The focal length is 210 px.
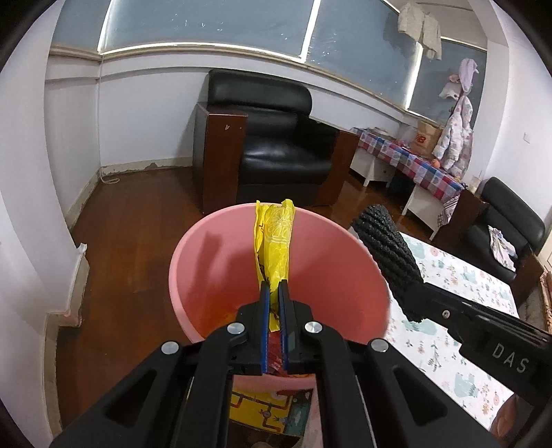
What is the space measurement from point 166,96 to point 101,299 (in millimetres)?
1384

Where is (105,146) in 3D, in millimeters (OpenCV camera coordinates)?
(-1318, -681, 1156)

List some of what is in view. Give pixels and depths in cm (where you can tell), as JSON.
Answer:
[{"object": "pink bucket", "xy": [214, 247], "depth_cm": 25.2}, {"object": "checkered side table", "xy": [410, 162], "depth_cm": 146.1}, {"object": "black armchair", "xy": [272, 151], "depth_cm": 109.6}, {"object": "white wall", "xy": [24, 224]}, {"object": "black foam net sleeve", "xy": [388, 253]}, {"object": "crumpled yellow plastic wrapper", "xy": [274, 241], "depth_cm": 13.8}]

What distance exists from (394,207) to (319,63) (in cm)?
147.4

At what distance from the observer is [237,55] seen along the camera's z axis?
1110mm

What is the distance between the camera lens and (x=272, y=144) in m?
1.195

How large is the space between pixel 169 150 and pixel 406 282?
1.765 m

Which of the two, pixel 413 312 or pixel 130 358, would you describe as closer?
pixel 413 312

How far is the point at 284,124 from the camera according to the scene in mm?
1368

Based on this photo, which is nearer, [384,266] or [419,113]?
[384,266]

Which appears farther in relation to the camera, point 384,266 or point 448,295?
point 384,266

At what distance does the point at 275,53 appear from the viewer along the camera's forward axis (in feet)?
3.966

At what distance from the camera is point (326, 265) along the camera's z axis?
29.2 cm

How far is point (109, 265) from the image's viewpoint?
2.330 ft

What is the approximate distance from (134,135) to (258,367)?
1772mm

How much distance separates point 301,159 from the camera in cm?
113.9

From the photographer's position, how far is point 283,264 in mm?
131

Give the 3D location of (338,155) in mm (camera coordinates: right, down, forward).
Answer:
(383, -470, 1181)
